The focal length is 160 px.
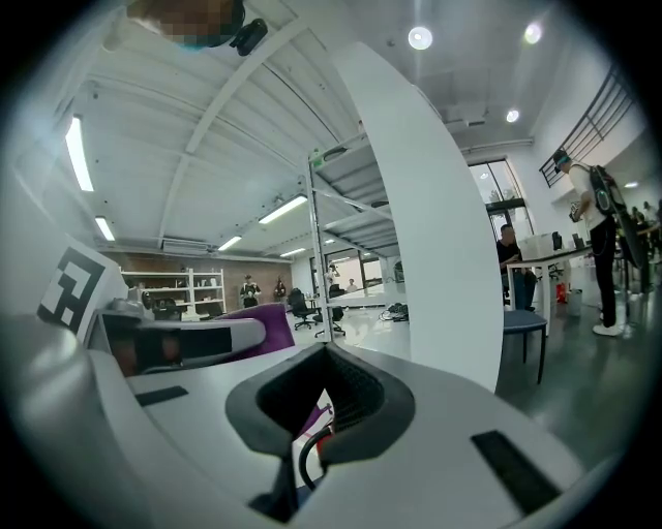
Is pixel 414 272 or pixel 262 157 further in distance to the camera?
pixel 262 157

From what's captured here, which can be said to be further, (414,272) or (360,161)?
(360,161)

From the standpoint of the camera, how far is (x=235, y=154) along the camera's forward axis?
1.636 meters

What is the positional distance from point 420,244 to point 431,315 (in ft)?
0.625

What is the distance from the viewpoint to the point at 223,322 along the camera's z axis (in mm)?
102

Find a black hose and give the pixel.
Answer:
(302,465)

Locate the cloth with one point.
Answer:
(263, 319)

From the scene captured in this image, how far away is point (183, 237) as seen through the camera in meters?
3.399

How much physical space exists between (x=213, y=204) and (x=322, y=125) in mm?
2463

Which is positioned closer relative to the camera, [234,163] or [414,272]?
[414,272]

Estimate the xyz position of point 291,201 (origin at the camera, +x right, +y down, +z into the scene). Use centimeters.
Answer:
(-61.9, -109.3, 246.1)

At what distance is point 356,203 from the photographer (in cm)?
73.2

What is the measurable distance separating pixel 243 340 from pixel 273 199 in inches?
129.90

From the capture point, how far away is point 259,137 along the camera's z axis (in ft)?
4.899

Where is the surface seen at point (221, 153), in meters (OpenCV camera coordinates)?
(-1.394, -1.496, 1.541)

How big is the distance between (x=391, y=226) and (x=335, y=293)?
8.881 ft

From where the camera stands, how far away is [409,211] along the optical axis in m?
0.394

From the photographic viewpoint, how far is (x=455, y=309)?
1.052ft

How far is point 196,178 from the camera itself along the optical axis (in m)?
1.781
